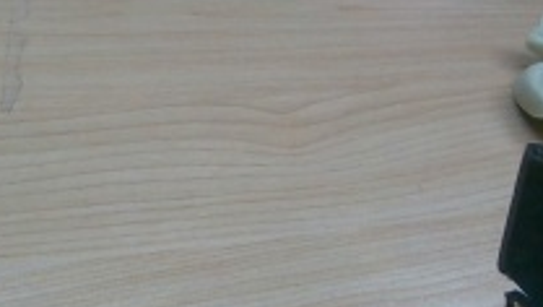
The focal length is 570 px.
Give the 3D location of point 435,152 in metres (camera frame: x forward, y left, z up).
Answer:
(0.243, -0.065, 0.001)

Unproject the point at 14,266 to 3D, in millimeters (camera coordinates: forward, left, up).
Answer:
(167, 80, -36)

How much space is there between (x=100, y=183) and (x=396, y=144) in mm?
122

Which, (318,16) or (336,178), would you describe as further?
(318,16)

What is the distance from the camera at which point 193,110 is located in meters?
0.248

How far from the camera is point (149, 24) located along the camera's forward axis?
12.42 inches

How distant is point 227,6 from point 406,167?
0.168m

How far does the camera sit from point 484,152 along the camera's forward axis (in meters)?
0.247

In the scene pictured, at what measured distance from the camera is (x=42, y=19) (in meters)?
0.307

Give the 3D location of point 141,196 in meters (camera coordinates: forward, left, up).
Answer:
(0.200, 0.047, -0.016)

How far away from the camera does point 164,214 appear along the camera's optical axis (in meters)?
0.195

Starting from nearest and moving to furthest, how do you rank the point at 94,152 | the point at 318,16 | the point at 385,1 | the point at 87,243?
the point at 87,243
the point at 94,152
the point at 318,16
the point at 385,1

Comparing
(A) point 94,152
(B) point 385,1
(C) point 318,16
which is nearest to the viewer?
(A) point 94,152

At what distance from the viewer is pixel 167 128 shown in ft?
0.772

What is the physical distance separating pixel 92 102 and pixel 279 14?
0.143m

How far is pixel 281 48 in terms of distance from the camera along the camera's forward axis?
1.006 feet

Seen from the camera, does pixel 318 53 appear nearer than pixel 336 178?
No

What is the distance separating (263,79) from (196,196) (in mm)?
93

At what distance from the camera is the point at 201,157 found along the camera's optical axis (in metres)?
0.223

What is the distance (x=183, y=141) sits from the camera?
0.230 metres

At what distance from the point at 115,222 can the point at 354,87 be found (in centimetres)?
14.1

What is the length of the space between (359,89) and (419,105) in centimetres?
2.8
